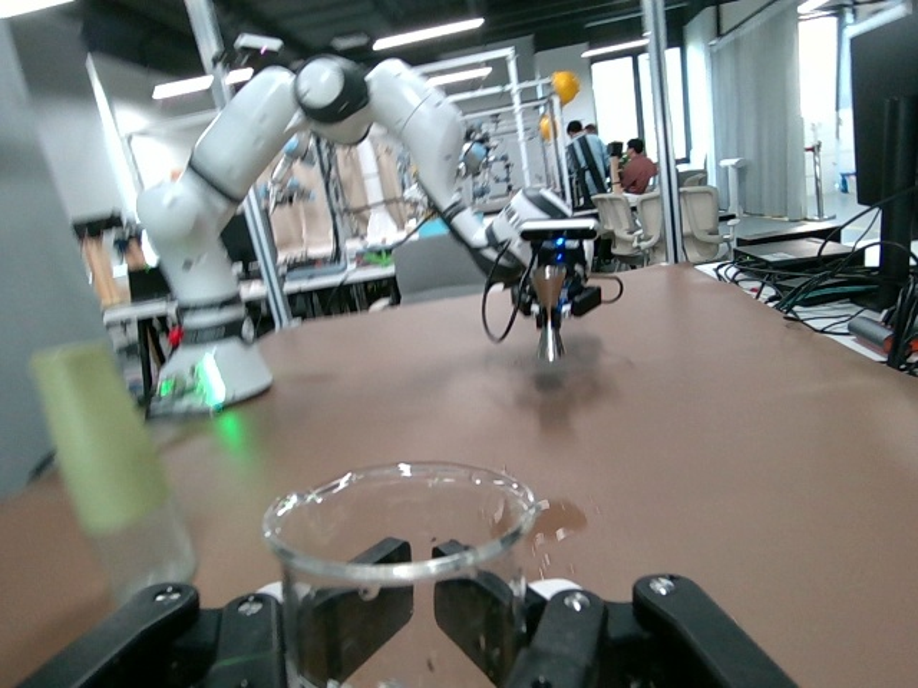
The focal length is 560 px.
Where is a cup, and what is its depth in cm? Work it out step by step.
Pixel: (406, 584)
Endpoints: (283, 575), (522, 575)
Size in pixels = 522 - 283 = 239 px
Physical size ≈ 4.4 cm
Distance from the camera = focal length · physical size / size in pixels = 560 · 4.4 / 239 = 10.3 cm
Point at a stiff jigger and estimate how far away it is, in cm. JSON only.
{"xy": [550, 275], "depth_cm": 79.3}
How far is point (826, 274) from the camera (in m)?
1.017
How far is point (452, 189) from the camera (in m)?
0.892
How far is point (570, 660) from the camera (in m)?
0.098
